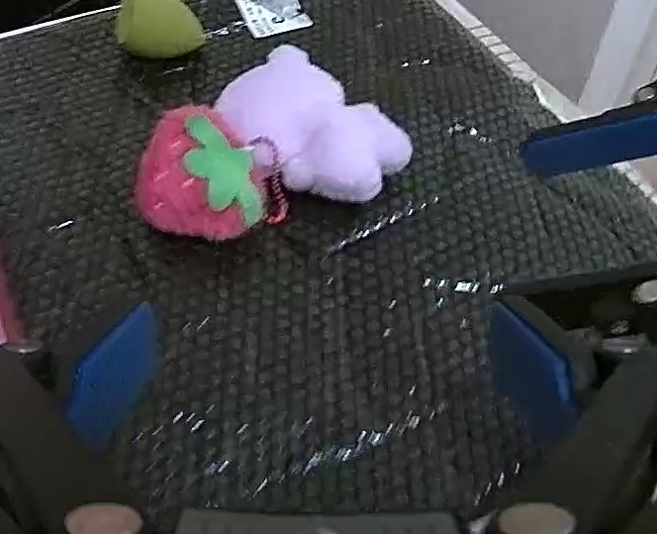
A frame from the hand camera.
Estimate how far from the lens the spot at (326, 428) is. 30.4 cm.
the spot at (112, 134) vs the spot at (4, 524), which is further away The spot at (112, 134).
Estimate the camera's range to the spot at (202, 498). 27.9 cm.
please estimate depth for the spot at (72, 451) 7.7 cm.
